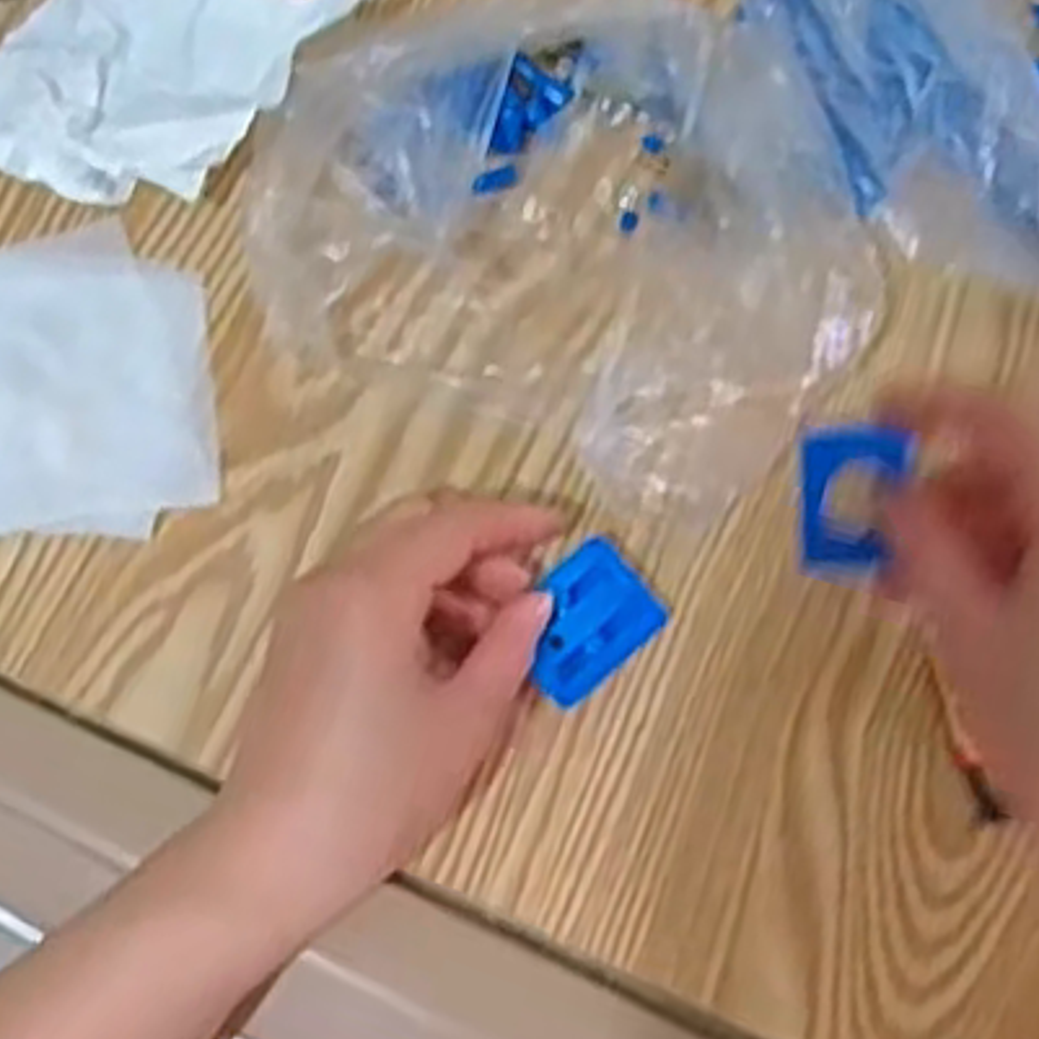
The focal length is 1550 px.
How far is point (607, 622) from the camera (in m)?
0.467
